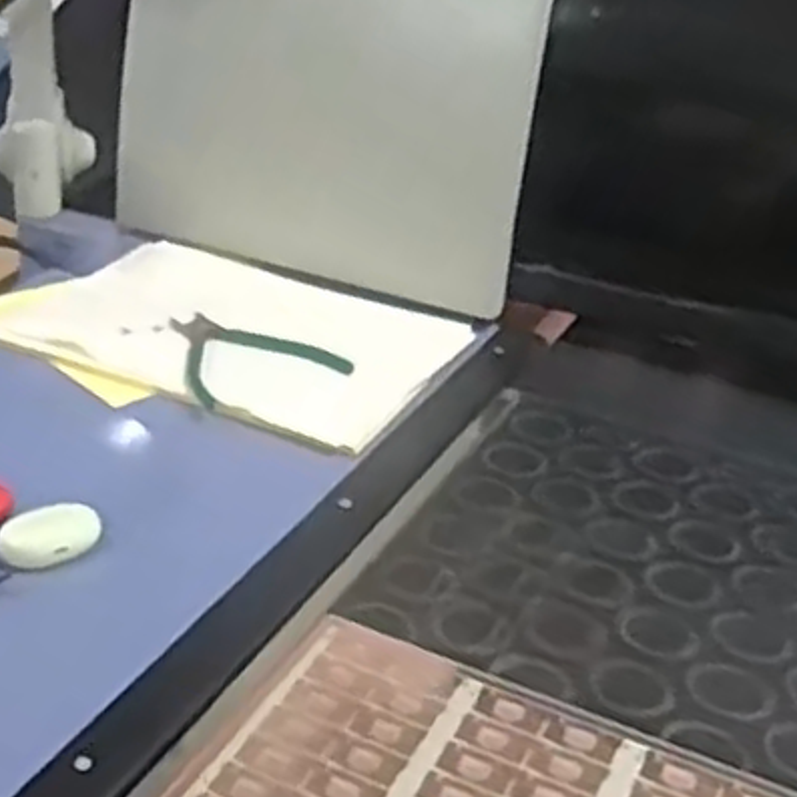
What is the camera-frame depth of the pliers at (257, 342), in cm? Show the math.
Edges: (175, 327), (353, 374)
Actual span parallel to the image plane ≈ 13.9 cm
Span in the image = √((353 - 175)² + (374 - 327)²) = 184 px
Focal length ≈ 1260 px
Distance from the camera = focal length · actual span / span in the image = 1260 · 13.9 / 184 = 95.2 cm
